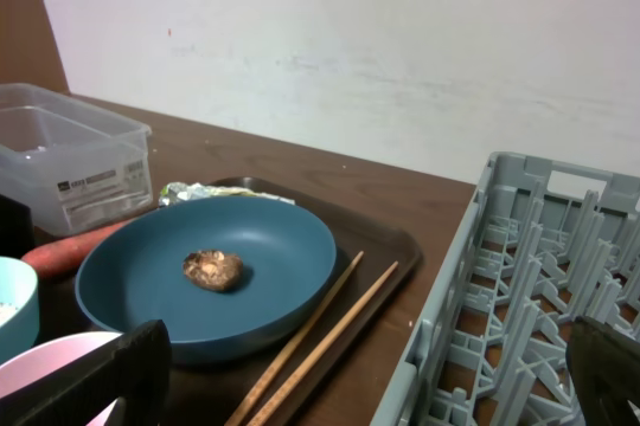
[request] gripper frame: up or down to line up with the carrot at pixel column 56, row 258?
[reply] It's down.
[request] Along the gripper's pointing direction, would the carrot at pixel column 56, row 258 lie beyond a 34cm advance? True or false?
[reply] false
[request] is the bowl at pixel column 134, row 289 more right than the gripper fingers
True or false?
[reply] false
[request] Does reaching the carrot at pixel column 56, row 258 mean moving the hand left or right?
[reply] Left, no doubt.
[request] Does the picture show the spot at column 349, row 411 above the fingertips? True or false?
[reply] False.
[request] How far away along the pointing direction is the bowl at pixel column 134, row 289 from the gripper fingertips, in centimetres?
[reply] I'd say 20.2cm.
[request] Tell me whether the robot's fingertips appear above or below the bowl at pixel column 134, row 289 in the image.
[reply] In the image, the robot's fingertips are below the bowl at pixel column 134, row 289.
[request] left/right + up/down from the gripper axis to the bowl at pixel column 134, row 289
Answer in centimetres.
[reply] Move the gripper 20.9cm left and 13.0cm down.
